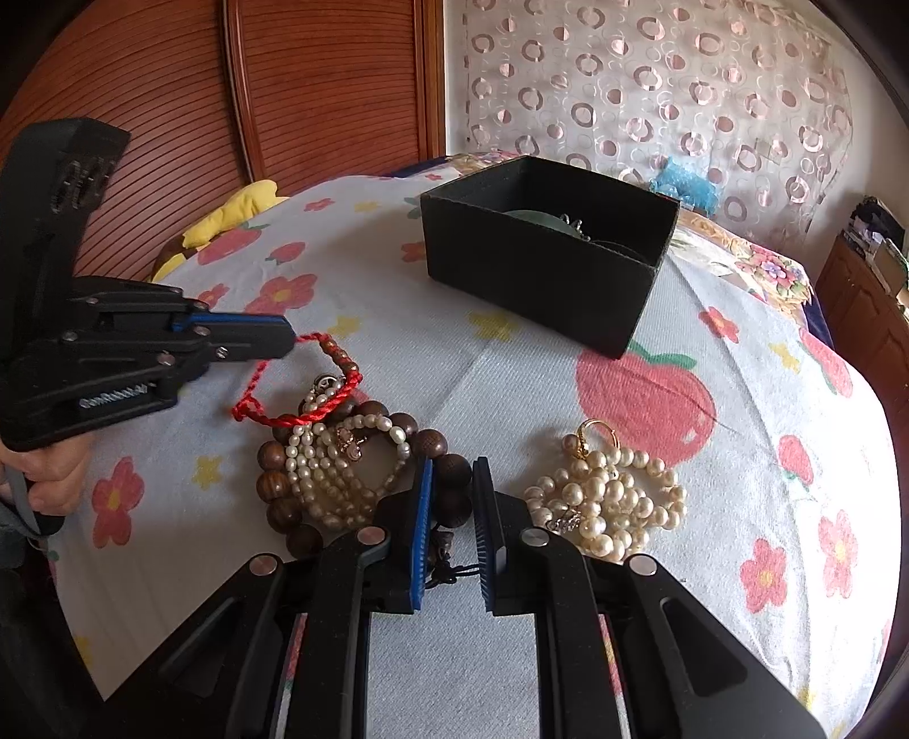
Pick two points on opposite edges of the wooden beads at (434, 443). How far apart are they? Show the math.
Actual size ~ 1.3 cm
Edges: (411, 443), (447, 443)
Apparent size = 447 - 411 = 36 px
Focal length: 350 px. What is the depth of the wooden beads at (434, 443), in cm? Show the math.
Depth = focal length * actual size / apparent size = 350 * 1.3 / 36 = 12.6 cm
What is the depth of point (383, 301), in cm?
20.0
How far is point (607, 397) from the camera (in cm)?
15.1
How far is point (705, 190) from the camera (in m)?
1.253
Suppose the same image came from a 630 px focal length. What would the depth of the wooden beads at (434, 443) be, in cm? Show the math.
Depth = focal length * actual size / apparent size = 630 * 1.3 / 36 = 22.8 cm
